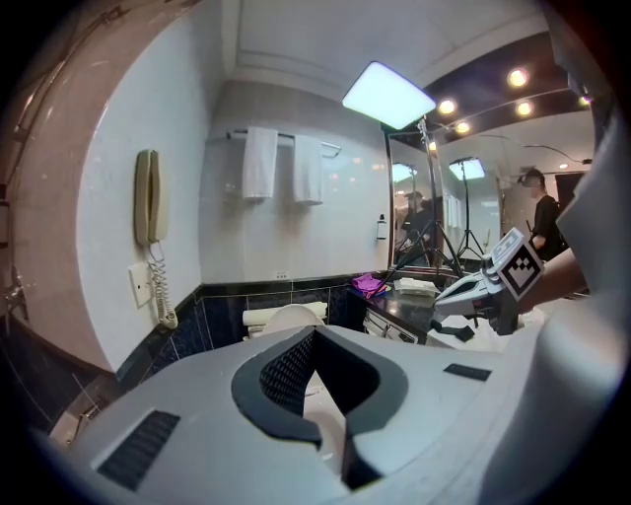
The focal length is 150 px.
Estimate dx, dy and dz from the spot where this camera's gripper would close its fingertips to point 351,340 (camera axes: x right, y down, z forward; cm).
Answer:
(1.6, 0.2, -2.8)

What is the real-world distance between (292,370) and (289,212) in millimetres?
724

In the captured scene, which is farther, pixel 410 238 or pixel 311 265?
pixel 410 238

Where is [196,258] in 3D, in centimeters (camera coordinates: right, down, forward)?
(-53.2, 3.9, 58.7)

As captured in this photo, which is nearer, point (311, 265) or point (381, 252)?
point (311, 265)

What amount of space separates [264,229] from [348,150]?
71.5 centimetres

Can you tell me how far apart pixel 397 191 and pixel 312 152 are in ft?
2.448

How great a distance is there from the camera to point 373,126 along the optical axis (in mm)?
887

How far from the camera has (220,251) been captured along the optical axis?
25.31 inches

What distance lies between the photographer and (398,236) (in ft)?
3.330

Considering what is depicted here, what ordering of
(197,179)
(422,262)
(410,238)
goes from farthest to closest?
(410,238), (422,262), (197,179)

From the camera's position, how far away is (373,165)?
902mm

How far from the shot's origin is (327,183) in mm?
800

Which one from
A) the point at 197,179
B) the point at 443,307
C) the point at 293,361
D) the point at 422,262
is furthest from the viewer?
the point at 422,262

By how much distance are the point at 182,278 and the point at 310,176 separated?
2.269 feet

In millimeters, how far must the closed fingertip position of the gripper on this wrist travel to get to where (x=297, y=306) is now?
534

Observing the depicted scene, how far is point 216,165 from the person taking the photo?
1.939 ft

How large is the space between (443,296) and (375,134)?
1.184 m

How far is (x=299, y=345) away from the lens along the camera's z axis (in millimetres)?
85

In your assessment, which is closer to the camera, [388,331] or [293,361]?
[293,361]

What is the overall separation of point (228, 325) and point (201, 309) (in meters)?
0.168

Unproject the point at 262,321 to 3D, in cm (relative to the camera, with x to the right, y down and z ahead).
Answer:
(-23.8, 34.1, 66.0)

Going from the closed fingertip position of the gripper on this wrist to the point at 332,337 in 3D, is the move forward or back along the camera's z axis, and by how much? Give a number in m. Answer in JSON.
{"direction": "back", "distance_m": 0.023}

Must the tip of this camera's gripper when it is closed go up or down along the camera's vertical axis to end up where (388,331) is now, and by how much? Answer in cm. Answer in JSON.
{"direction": "down", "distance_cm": 31.9}

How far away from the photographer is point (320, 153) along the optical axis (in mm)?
683

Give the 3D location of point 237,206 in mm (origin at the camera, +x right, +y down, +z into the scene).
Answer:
(-357, -209, 651)

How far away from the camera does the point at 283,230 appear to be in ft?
2.424
